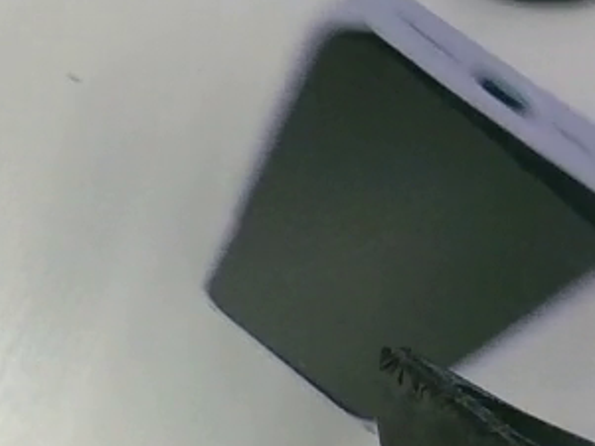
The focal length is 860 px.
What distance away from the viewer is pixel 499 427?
10.9cm

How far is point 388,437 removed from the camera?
146 mm

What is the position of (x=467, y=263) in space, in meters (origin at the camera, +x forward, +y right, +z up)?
(0.196, 0.036, -0.009)

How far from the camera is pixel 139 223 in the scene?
318 mm

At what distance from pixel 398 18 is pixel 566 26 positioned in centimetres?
20.0

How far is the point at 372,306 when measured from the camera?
233 millimetres

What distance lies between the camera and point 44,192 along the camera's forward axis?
320mm

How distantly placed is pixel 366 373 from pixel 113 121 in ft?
0.459

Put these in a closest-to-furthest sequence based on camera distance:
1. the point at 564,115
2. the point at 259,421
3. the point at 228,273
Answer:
the point at 564,115 → the point at 228,273 → the point at 259,421

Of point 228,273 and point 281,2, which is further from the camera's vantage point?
point 281,2

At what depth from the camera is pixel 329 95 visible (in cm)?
18.2

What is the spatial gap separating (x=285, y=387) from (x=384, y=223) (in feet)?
0.399

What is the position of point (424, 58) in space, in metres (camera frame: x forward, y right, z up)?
(0.161, 0.021, 0.029)

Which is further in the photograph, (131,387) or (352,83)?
(131,387)

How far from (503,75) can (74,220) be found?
7.82 inches

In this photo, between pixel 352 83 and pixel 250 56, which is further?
pixel 250 56

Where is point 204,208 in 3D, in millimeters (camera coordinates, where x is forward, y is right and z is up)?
(321, -36, 5)

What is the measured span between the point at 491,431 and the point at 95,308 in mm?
225

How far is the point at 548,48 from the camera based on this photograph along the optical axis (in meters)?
0.340

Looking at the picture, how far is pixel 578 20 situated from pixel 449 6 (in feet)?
0.151

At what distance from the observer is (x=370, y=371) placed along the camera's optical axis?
26.2 cm

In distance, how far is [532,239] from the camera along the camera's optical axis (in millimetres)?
179

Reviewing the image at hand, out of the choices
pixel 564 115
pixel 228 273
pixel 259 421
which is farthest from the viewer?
pixel 259 421
